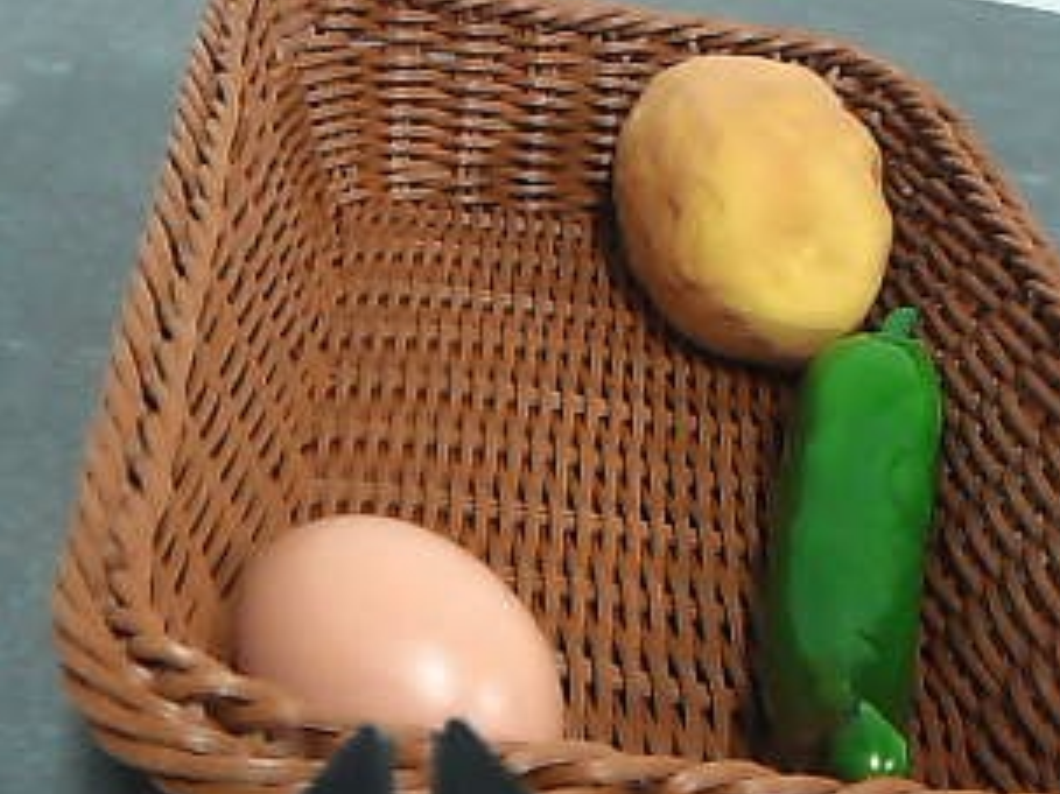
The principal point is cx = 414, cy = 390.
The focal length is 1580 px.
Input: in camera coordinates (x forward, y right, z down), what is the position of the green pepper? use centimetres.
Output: (29.9, 8.2, 2.8)
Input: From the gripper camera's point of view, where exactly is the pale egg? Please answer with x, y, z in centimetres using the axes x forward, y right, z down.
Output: (23.8, -0.3, 3.6)
